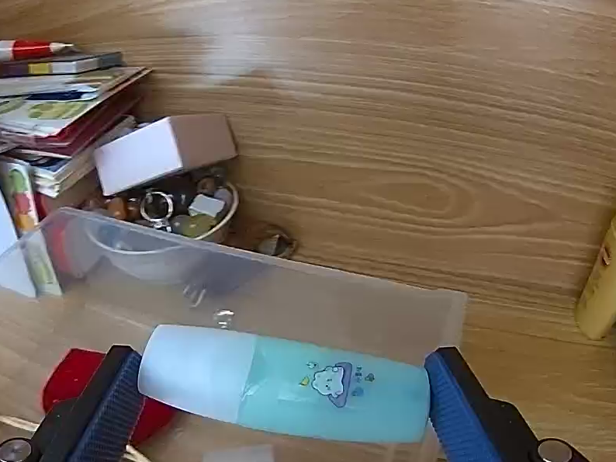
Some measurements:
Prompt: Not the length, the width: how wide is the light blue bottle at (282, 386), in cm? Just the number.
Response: 2.2

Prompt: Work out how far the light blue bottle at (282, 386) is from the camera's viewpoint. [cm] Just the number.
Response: 10.5

